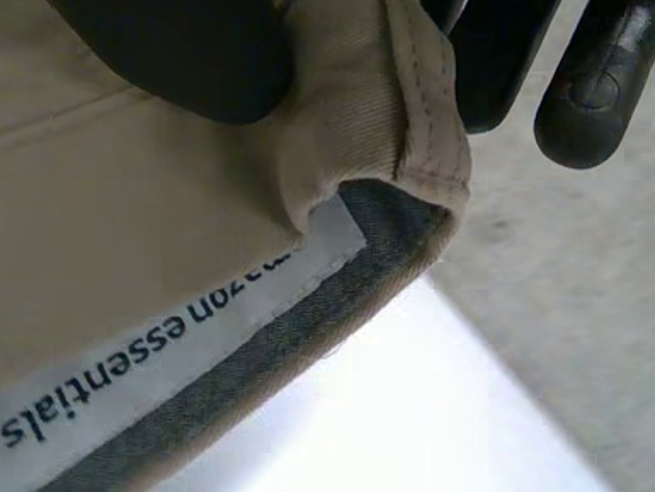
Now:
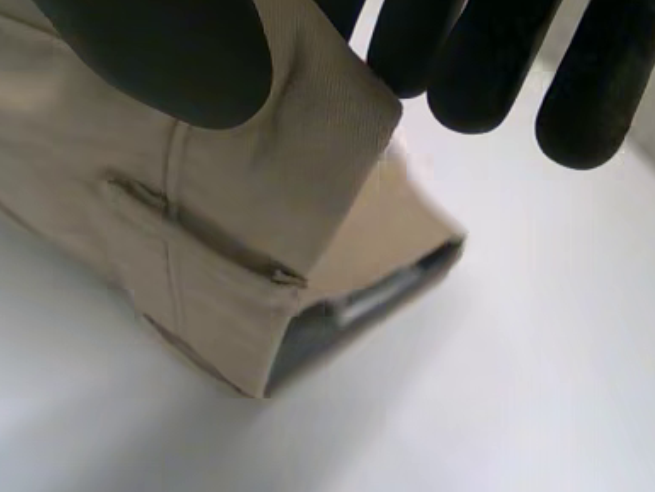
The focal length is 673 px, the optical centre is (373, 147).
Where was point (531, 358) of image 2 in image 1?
out of view
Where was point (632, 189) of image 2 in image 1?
[502, 435]
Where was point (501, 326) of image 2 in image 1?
out of view
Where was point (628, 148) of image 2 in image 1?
[494, 365]
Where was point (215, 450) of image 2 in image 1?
out of view
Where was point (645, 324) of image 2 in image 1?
out of view
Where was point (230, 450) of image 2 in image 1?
out of view
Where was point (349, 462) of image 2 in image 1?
out of view
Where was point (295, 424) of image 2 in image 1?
out of view
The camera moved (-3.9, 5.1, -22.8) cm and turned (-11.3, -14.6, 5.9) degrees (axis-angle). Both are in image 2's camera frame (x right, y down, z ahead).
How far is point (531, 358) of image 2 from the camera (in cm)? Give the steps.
Same point in image 1: out of view, so can't triangulate
Depth ≈ 45.8 cm
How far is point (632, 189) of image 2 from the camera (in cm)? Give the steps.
Same point in image 1: (502, 435)
Lens distortion: small
Corrected for the turn = (502, 435) rotated by (11.3, 14.6, -5.9) degrees = (703, 282)
Shift in y = 282 - 189 = 93 px
Pixels from centre = 282 - 147 = 135 px
Depth = (focal length × move down - pixels from centre × move ahead) / shift = (673 × 5.1 - 135 × (-22.8)) / 93 = (3432.3 - (-3078)) / 93 = 6510.3 / 93 = 70.0 cm
